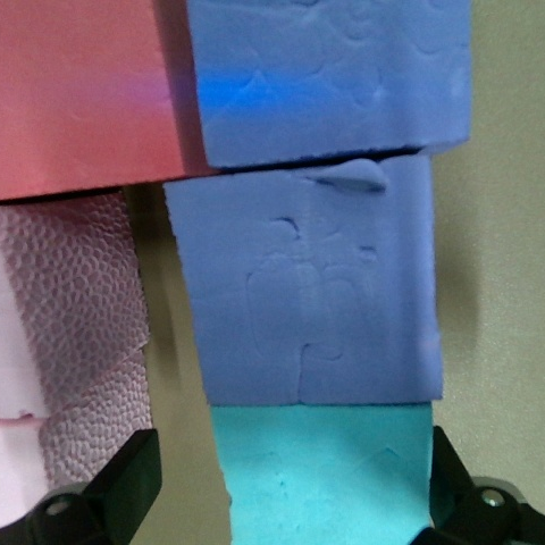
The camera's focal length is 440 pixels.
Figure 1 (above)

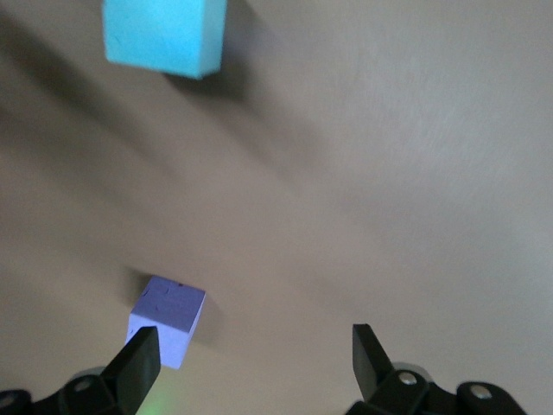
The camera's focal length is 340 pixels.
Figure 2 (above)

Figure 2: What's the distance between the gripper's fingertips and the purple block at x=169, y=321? about 18.9 centimeters
